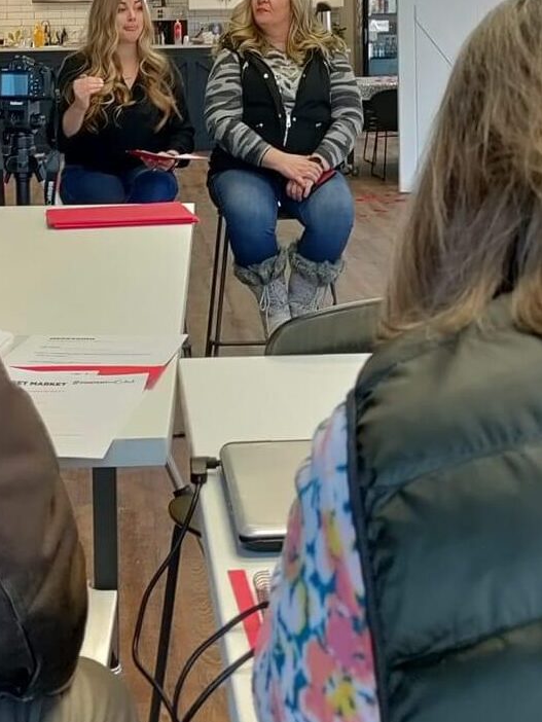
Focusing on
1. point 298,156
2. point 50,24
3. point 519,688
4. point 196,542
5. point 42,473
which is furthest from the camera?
point 50,24

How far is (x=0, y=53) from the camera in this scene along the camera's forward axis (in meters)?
10.5

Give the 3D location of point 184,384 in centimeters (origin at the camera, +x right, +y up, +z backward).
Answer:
(-10, -3, -138)

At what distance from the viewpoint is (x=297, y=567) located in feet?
2.11

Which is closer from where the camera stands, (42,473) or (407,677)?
(407,677)

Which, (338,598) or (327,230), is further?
(327,230)

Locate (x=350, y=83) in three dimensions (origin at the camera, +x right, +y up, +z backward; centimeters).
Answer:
(24, 83, -346)

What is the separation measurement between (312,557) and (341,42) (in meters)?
3.11

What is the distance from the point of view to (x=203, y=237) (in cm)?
643

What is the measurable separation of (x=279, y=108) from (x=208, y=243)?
2.85 meters

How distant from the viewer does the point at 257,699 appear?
0.69 metres

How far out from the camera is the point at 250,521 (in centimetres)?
93

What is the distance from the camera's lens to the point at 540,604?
0.57m

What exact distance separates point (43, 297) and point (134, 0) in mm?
2024

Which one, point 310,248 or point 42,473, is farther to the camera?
point 310,248

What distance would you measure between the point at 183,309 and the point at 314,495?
120 cm

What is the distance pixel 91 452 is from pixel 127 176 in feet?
8.50

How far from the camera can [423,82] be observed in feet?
25.1

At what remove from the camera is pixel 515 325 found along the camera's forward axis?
24.5 inches

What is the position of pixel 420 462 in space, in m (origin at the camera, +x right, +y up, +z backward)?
(0.07, -0.05, -0.57)

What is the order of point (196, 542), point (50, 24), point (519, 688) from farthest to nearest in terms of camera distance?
point (50, 24)
point (196, 542)
point (519, 688)

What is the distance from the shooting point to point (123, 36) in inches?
143

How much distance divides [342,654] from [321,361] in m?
0.89
